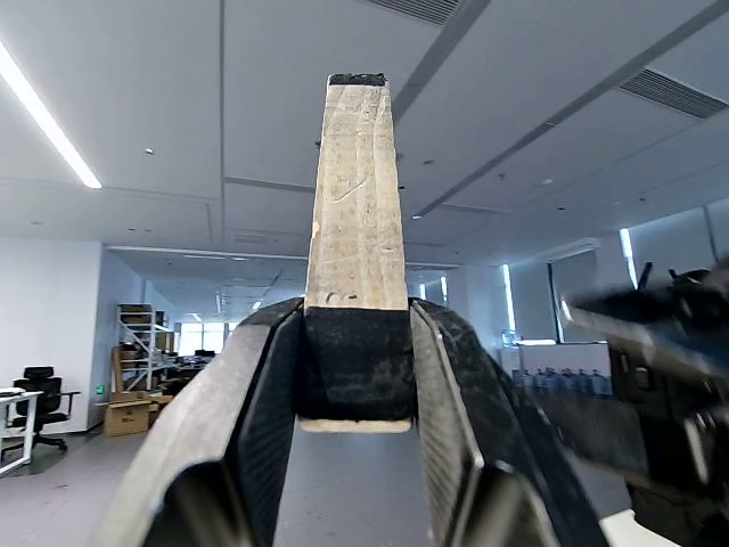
Estimate the distance that separates the loose leg at <355, 193> and the spot at pixel <359, 137>. [cm]
3.2cm

Find which of the spot at pixel <293, 370> and the loose leg at <355, 193> lies farther from the camera.
the loose leg at <355, 193>

Pick the farther one: the spot at pixel <218, 374> or the spot at pixel <359, 137>.
the spot at pixel <359, 137>

How far from the spot at pixel <382, 129> is the spot at pixel <305, 333>, in cm?
9.9cm

Which of the spot at pixel <429, 348> and the spot at pixel <382, 129> is at the front, depth-wise?
the spot at pixel <429, 348>

Checking: how far is the spot at pixel <305, 333> from my camera right now, in cm?
9.1cm

What is the distance between the camera and the spot at pixel <458, 367>, in cm?
6.2cm

Distance between the spot at pixel <293, 370> and the spot at pixel <218, 374> please
[cm]
2.2cm

